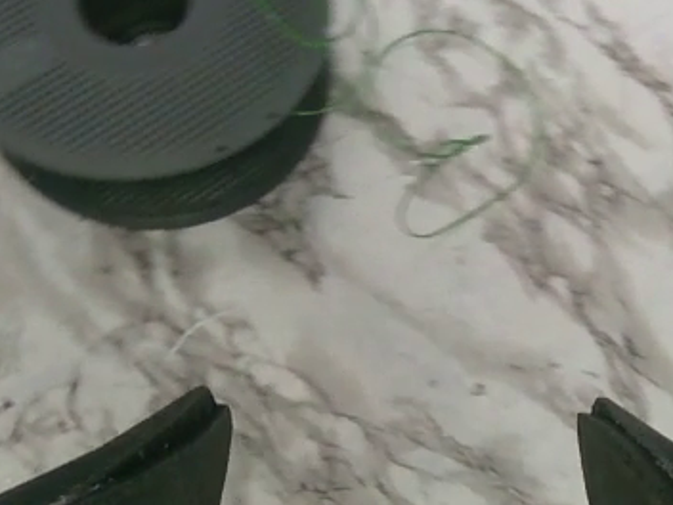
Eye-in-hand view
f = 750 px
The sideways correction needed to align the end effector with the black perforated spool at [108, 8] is 163 mm to the left.
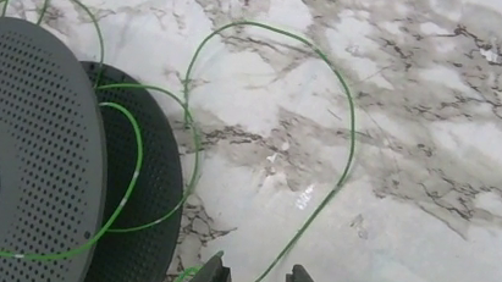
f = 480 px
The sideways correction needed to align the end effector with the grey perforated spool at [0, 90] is 144 mm to the left.
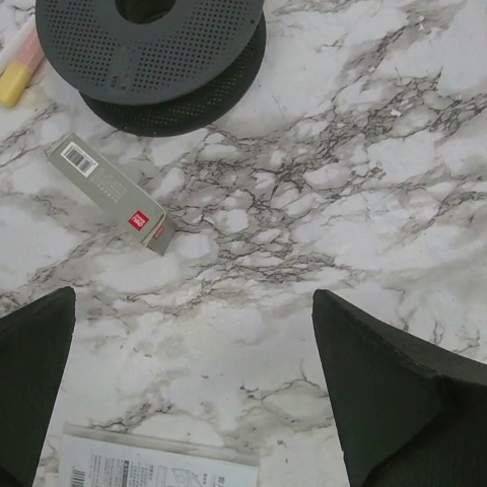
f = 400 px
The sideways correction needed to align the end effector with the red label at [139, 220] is 50 mm to the left.
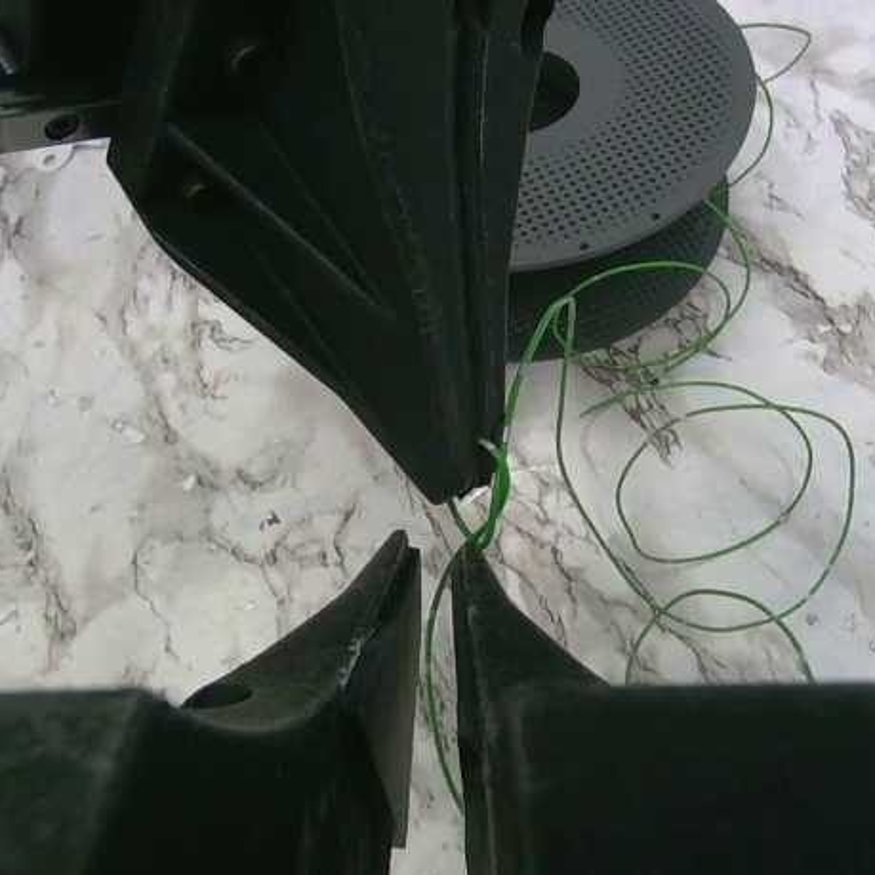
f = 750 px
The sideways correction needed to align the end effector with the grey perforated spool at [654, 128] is 85 mm to the right.
